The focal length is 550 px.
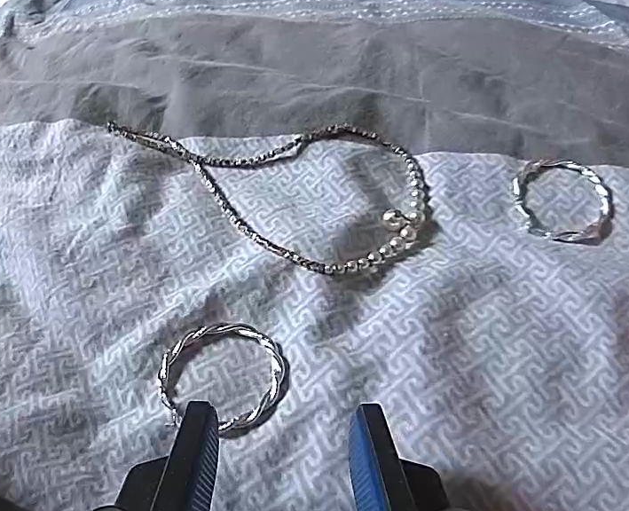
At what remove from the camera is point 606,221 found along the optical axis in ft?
0.619

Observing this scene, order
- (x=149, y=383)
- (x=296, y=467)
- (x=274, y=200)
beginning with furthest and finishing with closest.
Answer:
1. (x=274, y=200)
2. (x=149, y=383)
3. (x=296, y=467)

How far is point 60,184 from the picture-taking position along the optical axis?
233 millimetres

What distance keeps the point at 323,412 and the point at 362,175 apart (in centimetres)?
10.3

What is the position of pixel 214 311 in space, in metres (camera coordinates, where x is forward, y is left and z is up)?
(0.178, 0.033, -0.019)

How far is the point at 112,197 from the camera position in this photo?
0.732 feet

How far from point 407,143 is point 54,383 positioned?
16.9 centimetres

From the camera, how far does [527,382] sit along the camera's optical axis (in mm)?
148

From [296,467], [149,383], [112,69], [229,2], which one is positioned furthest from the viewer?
[229,2]

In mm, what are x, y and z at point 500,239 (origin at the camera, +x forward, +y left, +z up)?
(188, -67, 6)

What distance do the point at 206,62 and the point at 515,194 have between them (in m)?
0.189

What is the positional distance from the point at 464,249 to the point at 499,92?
0.112 metres

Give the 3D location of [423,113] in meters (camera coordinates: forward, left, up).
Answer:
(0.245, -0.051, 0.066)

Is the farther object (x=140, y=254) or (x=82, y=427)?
(x=140, y=254)

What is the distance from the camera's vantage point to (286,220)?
0.204 metres

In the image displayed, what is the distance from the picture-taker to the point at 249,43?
1.033ft

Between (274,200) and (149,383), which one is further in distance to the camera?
(274,200)

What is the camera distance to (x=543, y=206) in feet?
0.651

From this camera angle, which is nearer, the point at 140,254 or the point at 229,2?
the point at 140,254

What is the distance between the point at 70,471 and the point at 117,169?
140mm

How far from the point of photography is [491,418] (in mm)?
142

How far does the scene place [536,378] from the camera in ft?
0.488

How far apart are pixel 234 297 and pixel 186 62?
18.0 cm
